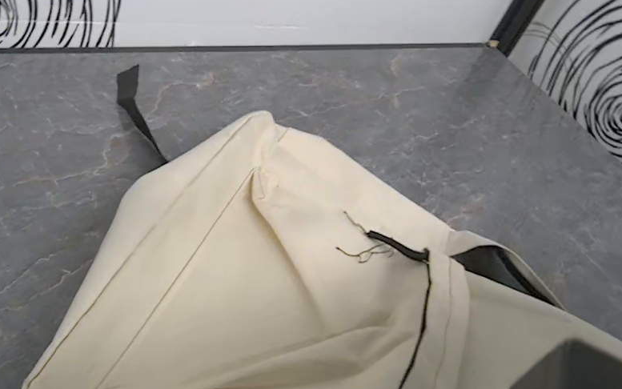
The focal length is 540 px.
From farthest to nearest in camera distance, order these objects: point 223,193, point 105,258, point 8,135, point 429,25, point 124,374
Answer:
point 429,25 → point 8,135 → point 223,193 → point 105,258 → point 124,374

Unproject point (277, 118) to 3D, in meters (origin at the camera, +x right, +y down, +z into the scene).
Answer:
(-0.041, -0.074, 0.582)

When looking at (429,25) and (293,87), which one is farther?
(429,25)

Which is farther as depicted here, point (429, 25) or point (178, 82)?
point (429, 25)

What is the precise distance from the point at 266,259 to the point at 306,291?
0.034m

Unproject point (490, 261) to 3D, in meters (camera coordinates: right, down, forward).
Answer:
(0.136, 0.051, 0.454)

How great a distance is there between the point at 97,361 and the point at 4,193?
0.191 m

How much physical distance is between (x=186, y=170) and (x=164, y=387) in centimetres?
14.9

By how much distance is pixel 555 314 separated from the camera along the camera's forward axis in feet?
1.379

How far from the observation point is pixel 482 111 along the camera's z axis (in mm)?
741

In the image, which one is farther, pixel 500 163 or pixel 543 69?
pixel 543 69

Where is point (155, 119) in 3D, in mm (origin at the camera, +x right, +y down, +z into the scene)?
(-155, -68, 512)

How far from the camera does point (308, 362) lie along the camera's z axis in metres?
0.315

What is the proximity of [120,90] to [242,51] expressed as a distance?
175 millimetres

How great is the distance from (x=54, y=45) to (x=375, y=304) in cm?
44.6

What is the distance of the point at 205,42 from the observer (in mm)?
671

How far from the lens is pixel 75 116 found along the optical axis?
1.565ft

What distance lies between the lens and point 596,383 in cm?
12.9

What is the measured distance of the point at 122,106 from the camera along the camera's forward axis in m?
0.510

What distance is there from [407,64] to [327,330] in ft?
1.620

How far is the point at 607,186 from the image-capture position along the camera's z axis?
70.9 centimetres

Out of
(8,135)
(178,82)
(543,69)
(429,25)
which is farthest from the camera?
(543,69)

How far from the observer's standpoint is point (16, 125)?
0.443 meters
